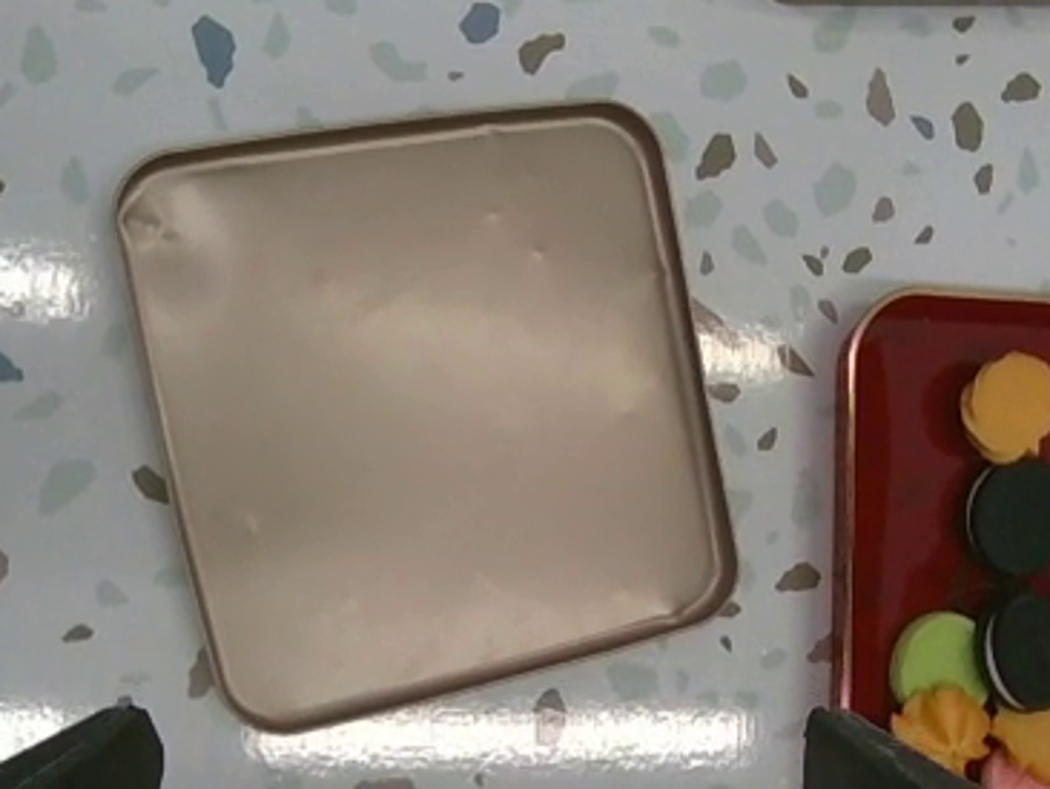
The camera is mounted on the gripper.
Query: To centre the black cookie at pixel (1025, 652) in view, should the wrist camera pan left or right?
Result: right
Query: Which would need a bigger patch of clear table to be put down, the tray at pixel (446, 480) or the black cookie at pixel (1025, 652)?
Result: the tray
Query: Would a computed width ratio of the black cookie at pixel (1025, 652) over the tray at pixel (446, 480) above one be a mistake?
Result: yes
